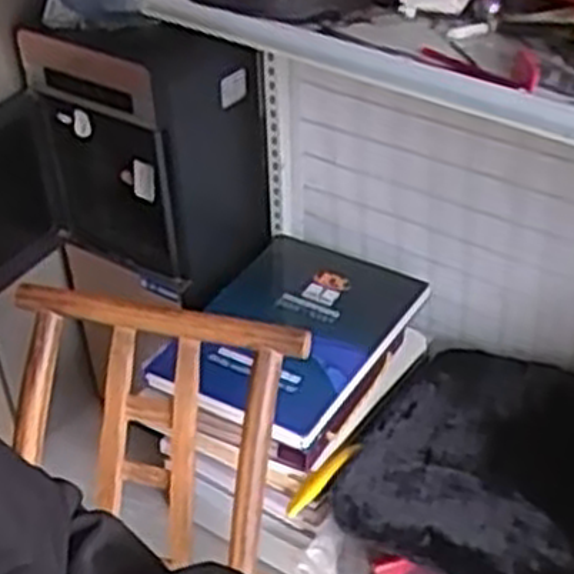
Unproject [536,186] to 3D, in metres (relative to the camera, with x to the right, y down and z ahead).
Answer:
(0.387, -0.152, 1.600)

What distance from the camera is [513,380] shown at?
1.686 m

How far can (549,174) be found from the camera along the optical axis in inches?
61.67

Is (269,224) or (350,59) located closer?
(350,59)

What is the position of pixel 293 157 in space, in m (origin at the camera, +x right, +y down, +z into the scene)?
(0.011, -0.234, 1.904)

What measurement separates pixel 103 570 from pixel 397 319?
52.70 inches

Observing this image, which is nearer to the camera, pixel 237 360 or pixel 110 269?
pixel 237 360

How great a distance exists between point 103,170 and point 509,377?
2.566 feet

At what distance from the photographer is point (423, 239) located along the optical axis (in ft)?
6.017

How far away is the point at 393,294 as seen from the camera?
5.834ft

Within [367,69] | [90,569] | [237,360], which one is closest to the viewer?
[90,569]

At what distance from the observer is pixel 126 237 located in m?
1.854

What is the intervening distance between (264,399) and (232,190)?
563 mm

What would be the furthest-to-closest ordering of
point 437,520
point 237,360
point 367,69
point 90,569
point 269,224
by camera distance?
point 269,224, point 237,360, point 437,520, point 367,69, point 90,569

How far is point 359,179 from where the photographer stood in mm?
1841

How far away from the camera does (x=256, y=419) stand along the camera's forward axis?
4.460 ft

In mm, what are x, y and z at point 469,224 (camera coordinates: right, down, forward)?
(310, -102, 1747)

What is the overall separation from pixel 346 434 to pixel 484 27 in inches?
26.80

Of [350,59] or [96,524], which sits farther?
[350,59]

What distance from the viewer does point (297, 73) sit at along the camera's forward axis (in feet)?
5.792

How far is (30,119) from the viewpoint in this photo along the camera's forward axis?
5.773ft

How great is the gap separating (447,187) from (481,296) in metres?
0.217

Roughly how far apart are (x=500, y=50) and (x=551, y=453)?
26.80 inches
